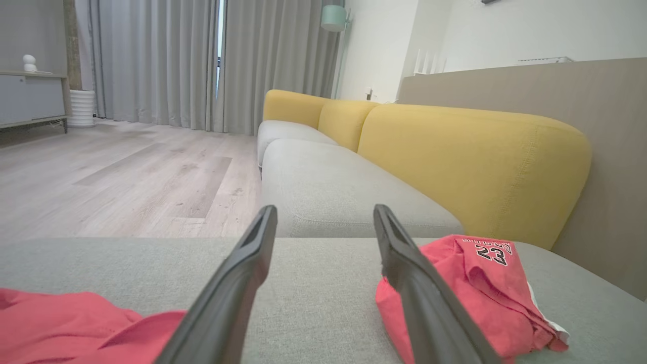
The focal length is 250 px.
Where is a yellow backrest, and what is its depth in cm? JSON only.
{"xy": [497, 163], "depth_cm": 70.7}
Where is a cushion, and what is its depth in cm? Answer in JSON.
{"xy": [324, 185], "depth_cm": 75.3}
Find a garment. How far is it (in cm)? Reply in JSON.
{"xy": [477, 264], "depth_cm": 25.7}
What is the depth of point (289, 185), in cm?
75.4
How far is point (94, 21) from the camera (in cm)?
255.7
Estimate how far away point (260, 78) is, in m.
3.213
